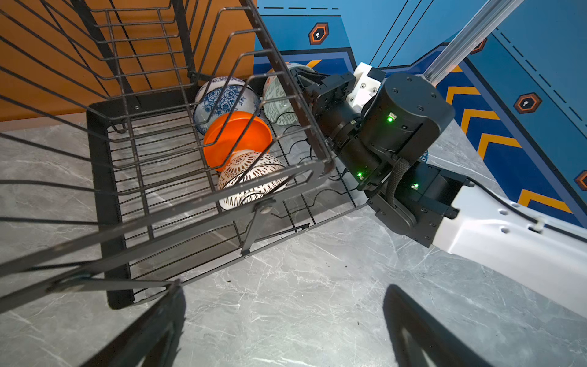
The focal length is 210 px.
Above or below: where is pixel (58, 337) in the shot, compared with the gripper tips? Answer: In the shot, pixel (58, 337) is below the gripper tips.
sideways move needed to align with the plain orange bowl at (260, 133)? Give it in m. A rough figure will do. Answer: I'd say 0.04 m left.
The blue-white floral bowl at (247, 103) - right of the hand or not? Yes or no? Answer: no
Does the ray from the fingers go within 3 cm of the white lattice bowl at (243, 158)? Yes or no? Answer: no
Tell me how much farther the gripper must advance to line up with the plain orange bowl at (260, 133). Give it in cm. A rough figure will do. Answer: Approximately 26 cm.
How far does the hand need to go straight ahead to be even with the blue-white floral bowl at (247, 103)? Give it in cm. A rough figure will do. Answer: 29 cm from the fingertips.
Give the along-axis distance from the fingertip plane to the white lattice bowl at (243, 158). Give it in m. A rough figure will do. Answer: 0.21 m more.
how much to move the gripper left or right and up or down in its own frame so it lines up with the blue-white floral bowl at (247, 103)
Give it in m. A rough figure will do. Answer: It's 0.06 m left and 0.04 m up in the gripper's frame.
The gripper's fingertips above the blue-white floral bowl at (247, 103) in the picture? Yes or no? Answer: No.
